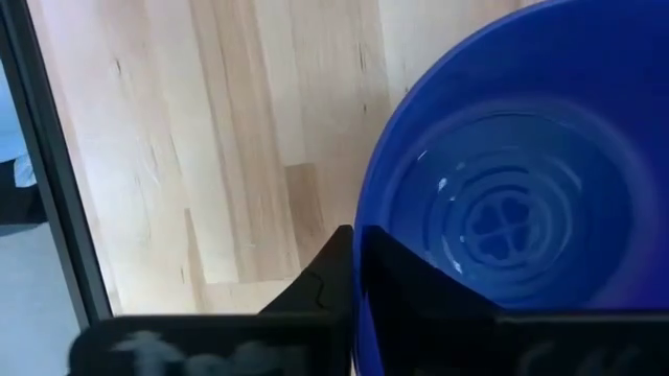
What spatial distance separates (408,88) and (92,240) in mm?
151

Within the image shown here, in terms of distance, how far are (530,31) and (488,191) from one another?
56 mm

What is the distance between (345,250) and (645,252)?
115mm

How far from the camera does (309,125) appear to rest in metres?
0.124

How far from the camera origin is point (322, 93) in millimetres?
121

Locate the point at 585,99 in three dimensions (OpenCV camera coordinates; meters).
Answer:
(0.084, -0.029, 0.112)

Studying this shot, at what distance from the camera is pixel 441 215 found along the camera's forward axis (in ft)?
0.422

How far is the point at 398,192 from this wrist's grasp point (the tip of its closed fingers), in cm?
2.6

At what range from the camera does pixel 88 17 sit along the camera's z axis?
0.435 feet

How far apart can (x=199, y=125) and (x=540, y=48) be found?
118 mm

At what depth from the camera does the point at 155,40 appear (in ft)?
0.424

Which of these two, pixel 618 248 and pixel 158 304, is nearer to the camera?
pixel 618 248

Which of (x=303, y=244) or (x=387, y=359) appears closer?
(x=387, y=359)

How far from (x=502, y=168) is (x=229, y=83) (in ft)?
0.346

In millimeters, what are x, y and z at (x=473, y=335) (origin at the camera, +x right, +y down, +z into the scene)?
(17, 18, 40)

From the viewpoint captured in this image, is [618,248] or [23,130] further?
[23,130]

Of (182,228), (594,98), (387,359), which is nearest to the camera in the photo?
(387,359)

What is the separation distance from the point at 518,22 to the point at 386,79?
0.139 feet

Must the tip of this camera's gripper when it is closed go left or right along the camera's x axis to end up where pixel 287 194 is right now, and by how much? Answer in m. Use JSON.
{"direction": "left", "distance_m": 0.028}

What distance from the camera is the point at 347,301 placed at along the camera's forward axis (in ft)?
0.206

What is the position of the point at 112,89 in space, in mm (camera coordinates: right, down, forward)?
(-89, -39, 136)

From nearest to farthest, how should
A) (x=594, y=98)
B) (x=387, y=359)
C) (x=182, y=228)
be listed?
(x=387, y=359) → (x=594, y=98) → (x=182, y=228)

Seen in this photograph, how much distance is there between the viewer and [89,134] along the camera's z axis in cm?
14.2

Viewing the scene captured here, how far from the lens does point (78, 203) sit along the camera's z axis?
0.488ft

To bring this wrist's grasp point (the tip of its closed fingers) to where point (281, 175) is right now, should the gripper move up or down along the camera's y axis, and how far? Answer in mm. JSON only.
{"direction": "up", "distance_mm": 23}

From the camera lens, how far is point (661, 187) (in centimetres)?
11.6

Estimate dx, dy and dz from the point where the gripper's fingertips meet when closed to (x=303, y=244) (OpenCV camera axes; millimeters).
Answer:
(-22, 4, 24)
